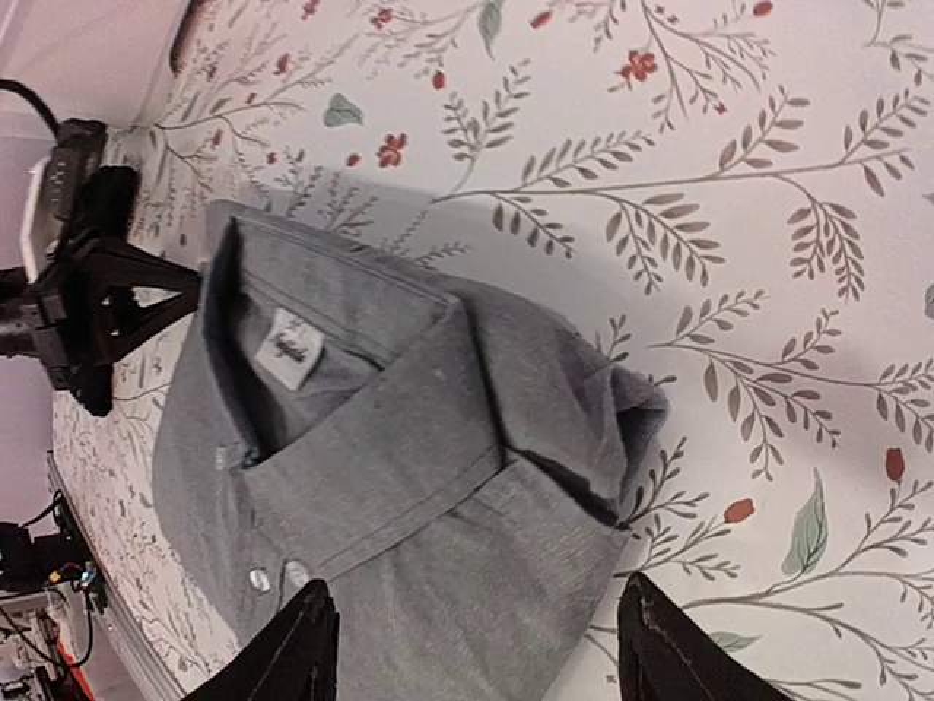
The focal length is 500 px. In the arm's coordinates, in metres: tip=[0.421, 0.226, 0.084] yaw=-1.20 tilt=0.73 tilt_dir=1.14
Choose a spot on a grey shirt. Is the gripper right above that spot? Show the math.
Grey shirt: at (445, 459)
Where the gripper would land: (558, 541)
Offset right in the image ≈ -0.034 m
Offset up in the image ≈ 0.023 m
Image right, in the arm's axes = (cos(yaw), sin(yaw)) = (cos(-1.20), sin(-1.20)) = (0.362, -0.932)
Image up, in the arm's axes = (-sin(yaw), cos(yaw)) = (0.932, 0.362)
Move = offset right * image right + offset up * image up = -0.034 * (0.362, -0.932) + 0.023 * (0.932, 0.362) = (0.009, 0.040) m
New position = tip + move = (0.421, 0.226) + (0.009, 0.040) = (0.430, 0.266) m
Length of the move = sqrt(0.009^2 + 0.040^2) = 0.041 m
Lined up (within 0.02 m)? 0.041 >= 0.02, so no
